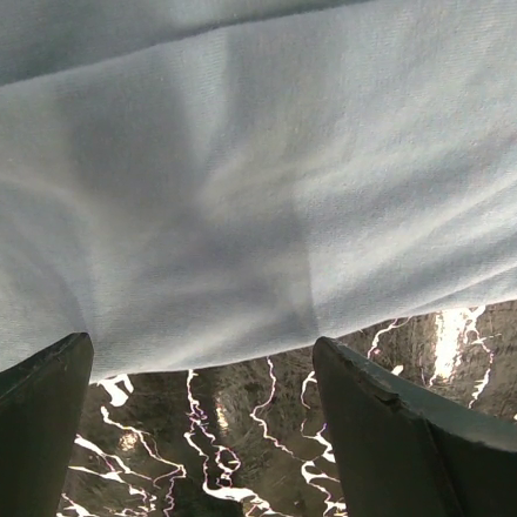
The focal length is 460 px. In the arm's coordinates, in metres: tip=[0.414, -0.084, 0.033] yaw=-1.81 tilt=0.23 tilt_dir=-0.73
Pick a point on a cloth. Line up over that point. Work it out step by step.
Cloth: pixel (196, 182)
Going straight down, the gripper lands at: (198, 325)
Error right in the picture ≈ 0.000 m
Error up in the picture ≈ 0.051 m
Picture right, in the arm's axes = (cos(yaw), sin(yaw)) = (cos(-1.81), sin(-1.81)) = (-0.237, -0.972)
Picture up, in the arm's axes = (-sin(yaw), cos(yaw)) = (0.972, -0.237)
Move = error right × picture right + error up × picture up = 0.000 × (-0.237, -0.972) + 0.051 × (0.972, -0.237) = (0.050, -0.012) m
New position = tip + move = (0.414, -0.084) + (0.050, -0.012) = (0.464, -0.096) m
Length of the move = √(0.050² + (-0.012)²) = 0.051 m
Lined up before moving (within 0.02 m)? 0.051 ≥ 0.02, so no
